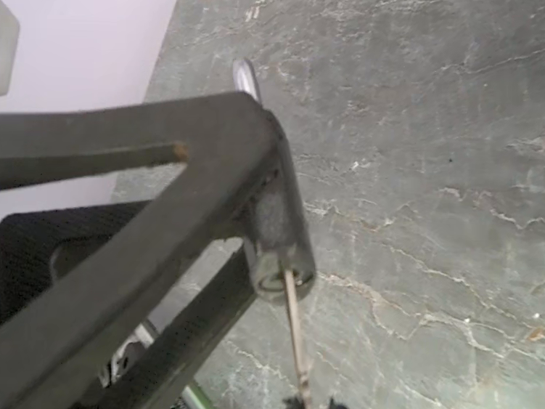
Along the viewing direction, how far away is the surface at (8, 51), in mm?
158
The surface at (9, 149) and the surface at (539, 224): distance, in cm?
22.0
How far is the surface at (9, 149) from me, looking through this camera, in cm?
9.1
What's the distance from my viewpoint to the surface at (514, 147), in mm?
237
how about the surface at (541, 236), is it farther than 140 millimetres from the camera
yes
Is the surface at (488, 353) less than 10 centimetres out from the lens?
no
